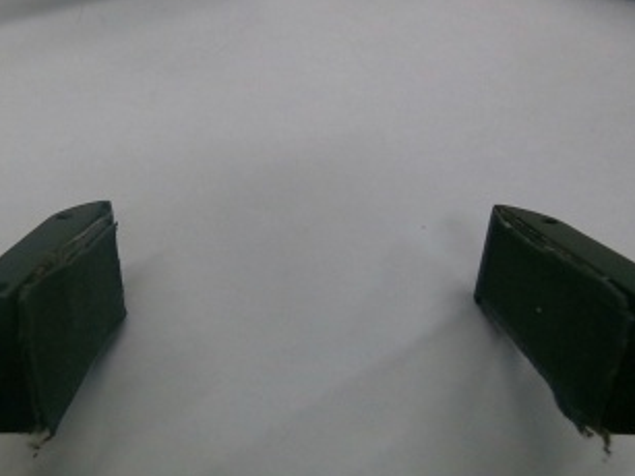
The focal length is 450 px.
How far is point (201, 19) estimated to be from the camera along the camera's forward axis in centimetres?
16.1

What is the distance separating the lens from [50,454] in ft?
0.261

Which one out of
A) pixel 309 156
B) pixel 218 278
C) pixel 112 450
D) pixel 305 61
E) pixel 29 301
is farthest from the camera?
pixel 305 61

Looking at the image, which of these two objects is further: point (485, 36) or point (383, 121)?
point (485, 36)

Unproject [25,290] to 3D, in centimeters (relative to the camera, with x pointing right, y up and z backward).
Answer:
(-3.9, -0.7, -5.6)

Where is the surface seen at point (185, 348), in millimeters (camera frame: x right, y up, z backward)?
(-29, -24, -94)

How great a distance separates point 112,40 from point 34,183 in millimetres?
66

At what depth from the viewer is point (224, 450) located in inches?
3.31

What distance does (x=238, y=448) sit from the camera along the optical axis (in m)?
0.085

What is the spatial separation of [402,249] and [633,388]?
0.189 ft

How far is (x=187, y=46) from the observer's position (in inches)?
5.97

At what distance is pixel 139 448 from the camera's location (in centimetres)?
8.2

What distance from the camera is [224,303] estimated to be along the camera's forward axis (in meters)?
0.101

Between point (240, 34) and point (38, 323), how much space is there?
5.18 inches

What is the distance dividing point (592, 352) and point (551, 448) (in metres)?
0.038

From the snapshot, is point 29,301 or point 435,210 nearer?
point 29,301

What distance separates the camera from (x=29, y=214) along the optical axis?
0.108 metres

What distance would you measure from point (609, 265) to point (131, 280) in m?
0.091

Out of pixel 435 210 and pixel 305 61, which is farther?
pixel 305 61

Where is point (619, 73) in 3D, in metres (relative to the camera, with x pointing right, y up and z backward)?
(0.104, 0.057, -0.166)

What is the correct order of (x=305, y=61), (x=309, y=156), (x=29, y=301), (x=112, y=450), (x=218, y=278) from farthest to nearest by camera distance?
(x=305, y=61), (x=309, y=156), (x=218, y=278), (x=112, y=450), (x=29, y=301)

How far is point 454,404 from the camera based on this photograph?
95mm

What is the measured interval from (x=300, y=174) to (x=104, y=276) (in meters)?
0.062
